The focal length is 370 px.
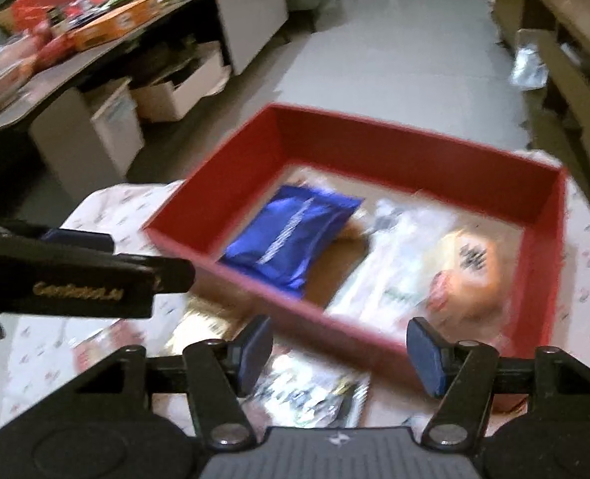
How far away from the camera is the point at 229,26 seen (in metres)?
0.92

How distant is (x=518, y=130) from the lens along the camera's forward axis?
0.80 metres

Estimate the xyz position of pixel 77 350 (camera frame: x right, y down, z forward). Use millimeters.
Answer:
(-182, 90, 259)

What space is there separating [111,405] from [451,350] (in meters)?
0.09

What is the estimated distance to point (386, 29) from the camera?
1.41 metres

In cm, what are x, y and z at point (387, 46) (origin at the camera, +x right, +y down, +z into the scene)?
(34.1, -75.4, 126.8)

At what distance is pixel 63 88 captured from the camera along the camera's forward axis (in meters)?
0.46

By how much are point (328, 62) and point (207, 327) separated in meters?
1.18

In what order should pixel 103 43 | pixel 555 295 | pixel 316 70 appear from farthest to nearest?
1. pixel 316 70
2. pixel 103 43
3. pixel 555 295

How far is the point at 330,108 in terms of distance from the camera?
1.00 m

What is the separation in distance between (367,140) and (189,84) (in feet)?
2.16

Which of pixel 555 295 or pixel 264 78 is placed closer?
pixel 555 295

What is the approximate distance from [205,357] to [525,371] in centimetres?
8.0

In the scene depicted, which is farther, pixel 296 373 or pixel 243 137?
pixel 243 137

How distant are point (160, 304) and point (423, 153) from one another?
260 mm

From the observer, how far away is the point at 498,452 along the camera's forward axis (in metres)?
0.04

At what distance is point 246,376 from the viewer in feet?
0.31

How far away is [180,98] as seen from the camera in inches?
31.50

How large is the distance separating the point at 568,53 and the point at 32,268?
2.352ft

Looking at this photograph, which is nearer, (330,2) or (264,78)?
(264,78)

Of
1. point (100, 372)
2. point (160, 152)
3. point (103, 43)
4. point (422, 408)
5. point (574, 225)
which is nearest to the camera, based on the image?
point (100, 372)

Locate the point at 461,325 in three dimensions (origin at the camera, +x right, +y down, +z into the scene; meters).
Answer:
(0.108, 0.057, 0.221)

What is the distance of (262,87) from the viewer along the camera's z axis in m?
1.15
